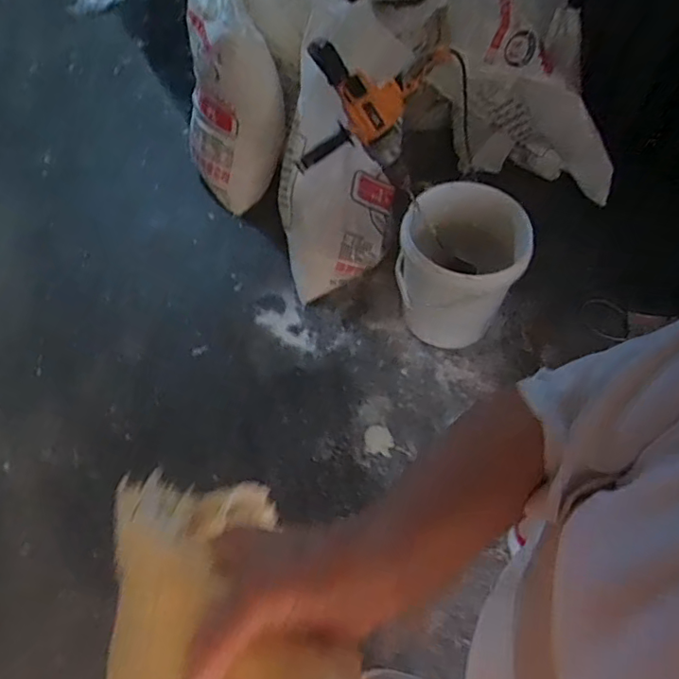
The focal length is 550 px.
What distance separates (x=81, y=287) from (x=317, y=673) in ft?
4.927

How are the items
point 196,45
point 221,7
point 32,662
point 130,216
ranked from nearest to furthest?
point 32,662
point 221,7
point 196,45
point 130,216

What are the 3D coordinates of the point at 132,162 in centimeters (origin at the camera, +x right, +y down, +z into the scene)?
(-67.8, -58.2, 179.6)

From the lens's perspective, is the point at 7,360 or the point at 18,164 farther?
the point at 18,164

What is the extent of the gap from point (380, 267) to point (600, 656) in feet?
4.365

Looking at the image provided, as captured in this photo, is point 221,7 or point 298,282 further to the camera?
point 298,282

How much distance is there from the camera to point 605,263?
1636 millimetres

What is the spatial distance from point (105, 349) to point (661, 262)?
1.546 meters

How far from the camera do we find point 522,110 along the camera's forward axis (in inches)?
63.37

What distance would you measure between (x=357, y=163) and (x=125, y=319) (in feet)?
2.502

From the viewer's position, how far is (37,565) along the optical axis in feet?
4.000

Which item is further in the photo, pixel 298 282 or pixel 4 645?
pixel 298 282

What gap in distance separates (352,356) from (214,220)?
61.9 centimetres

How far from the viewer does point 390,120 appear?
3.790 ft

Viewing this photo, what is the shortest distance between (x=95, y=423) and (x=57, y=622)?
1.442 feet

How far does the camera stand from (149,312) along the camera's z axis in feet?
5.023

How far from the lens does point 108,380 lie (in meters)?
1.409

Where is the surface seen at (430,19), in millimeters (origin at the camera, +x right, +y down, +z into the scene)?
(253, -888, 1518)

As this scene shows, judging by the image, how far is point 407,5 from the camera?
1.511 m

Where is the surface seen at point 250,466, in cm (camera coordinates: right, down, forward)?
(-21.8, 31.1, 133.6)

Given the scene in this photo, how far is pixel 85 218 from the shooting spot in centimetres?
167.9

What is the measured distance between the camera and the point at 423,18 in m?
1.523

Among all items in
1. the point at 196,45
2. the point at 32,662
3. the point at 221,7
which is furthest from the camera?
the point at 196,45
